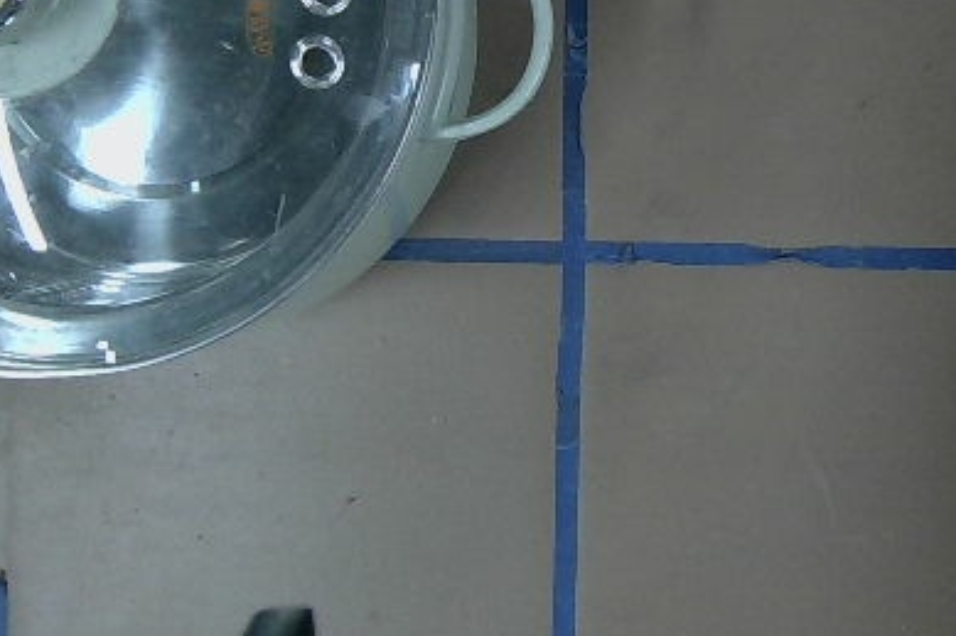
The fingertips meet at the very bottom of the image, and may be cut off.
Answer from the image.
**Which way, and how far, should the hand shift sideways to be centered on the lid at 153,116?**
It comes to 6.3 in to the left.

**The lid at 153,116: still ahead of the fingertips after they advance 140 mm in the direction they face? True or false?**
true

